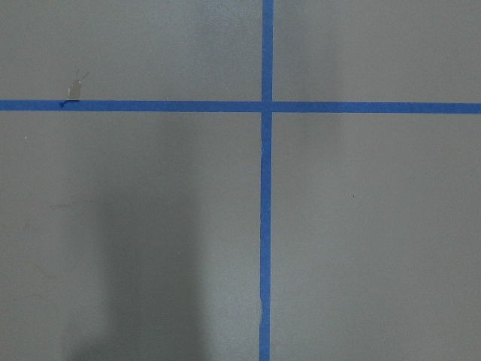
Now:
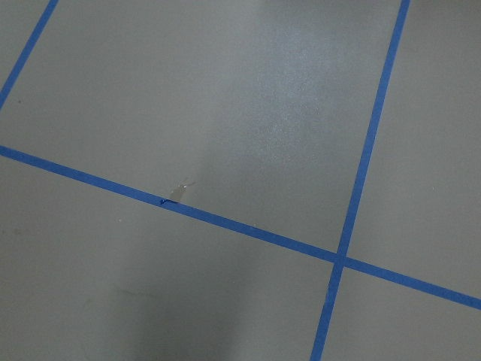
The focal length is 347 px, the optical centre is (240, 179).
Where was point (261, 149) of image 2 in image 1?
[148, 12]
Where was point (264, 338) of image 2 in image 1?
[211, 205]
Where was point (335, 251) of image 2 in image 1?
[260, 100]
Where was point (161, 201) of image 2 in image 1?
[61, 103]
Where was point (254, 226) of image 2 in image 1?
[167, 100]
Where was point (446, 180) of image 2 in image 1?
out of view
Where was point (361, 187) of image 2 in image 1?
[270, 21]
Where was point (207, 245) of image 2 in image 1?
[125, 135]
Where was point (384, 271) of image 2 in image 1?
[315, 104]
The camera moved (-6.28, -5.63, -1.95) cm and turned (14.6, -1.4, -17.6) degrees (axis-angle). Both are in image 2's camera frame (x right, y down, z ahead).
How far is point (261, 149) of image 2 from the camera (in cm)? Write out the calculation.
Match in image 1: (148, 12)
Lens distortion: small
Without the rotation = (148, 12) rotated by (-14.6, 1.4, 17.6) degrees = (202, 94)
Disparity in x = 202 − 261 = -59 px
Pixels from centre = 202 − 240 = -38 px
Depth = (focal length × move right − pixels from centre × move ahead) / disparity = (347 × (-6.28) − (-38) × (-1.95)) / (-59) = (-2179.16 − 74.1) / (-59) = -2253.26 / (-59) = 38.2 cm
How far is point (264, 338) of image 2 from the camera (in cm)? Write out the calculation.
Match in image 1: (211, 205)
Lens distortion: small
Without the rotation = (211, 205) rotated by (-14.6, 1.4, 17.6) degrees = (197, 287)
Disparity in x = 197 − 264 = -67 px
Pixels from centre = 197 − 240 = -43 px
Depth = (focal length × move right − pixels from centre × move ahead) / disparity = (347 × (-6.28) − (-43) × (-1.95)) / (-67) = (-2179.16 − 83.85) / (-67) = -2263.01 / (-67) = 33.8 cm
